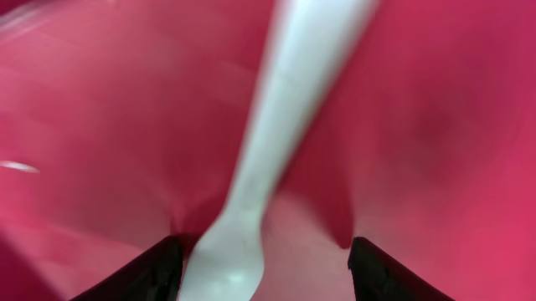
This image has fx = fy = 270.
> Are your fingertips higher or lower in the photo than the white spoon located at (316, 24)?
In the photo, the fingertips appear lower than the white spoon located at (316, 24).
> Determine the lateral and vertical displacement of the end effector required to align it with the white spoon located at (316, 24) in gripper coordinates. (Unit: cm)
It's 1.5 centimetres to the right and 7.2 centimetres up.
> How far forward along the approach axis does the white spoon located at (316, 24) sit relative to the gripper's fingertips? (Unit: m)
Roughly 0.013 metres.
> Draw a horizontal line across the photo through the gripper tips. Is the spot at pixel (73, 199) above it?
Yes.
